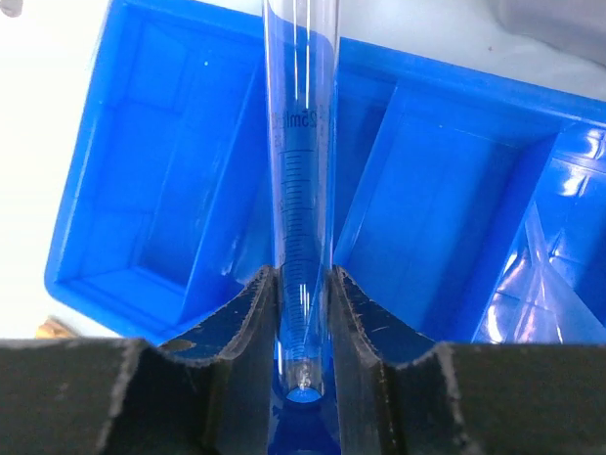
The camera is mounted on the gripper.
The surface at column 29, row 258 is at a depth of 36.4 cm.
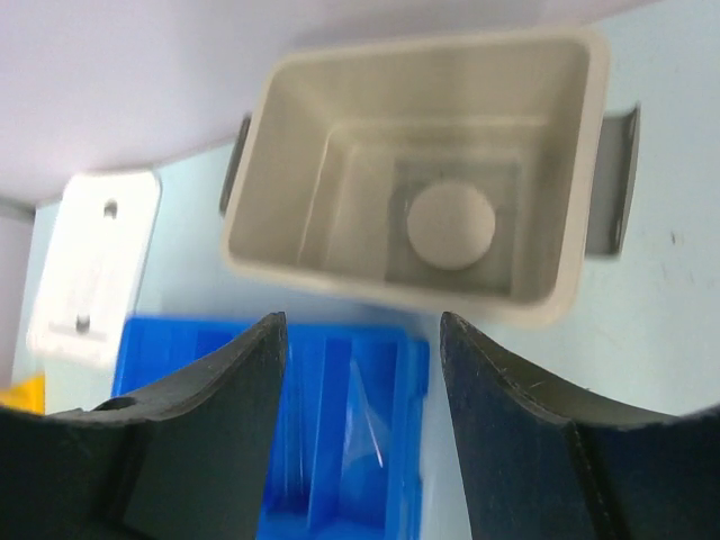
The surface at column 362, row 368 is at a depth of 45.7 cm.
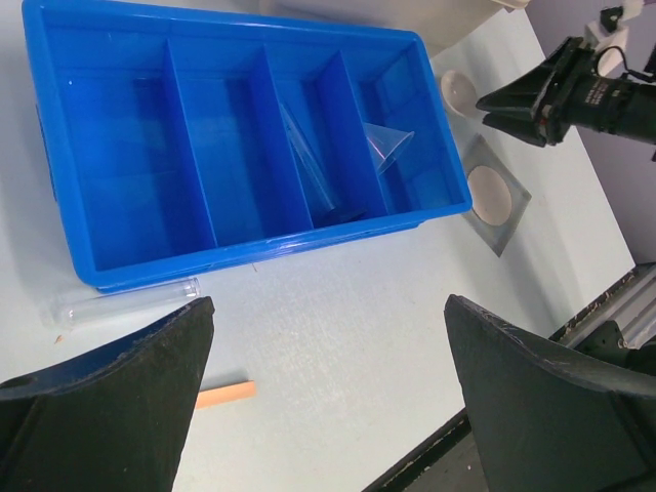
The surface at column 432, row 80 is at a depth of 42.0 cm.
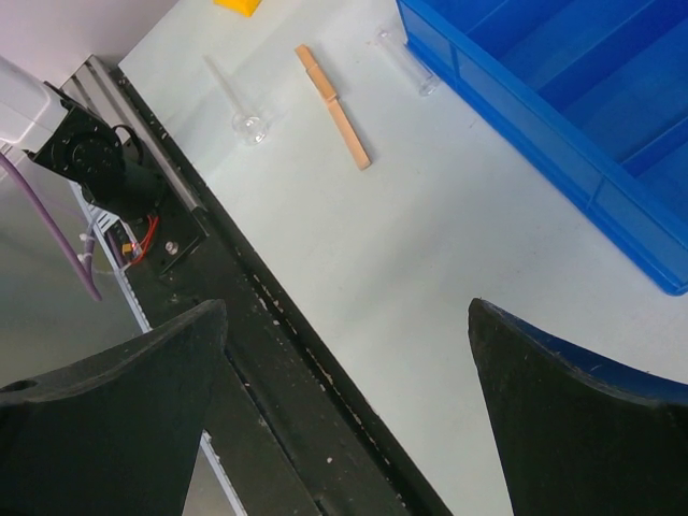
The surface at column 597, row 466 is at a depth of 7.2 cm.
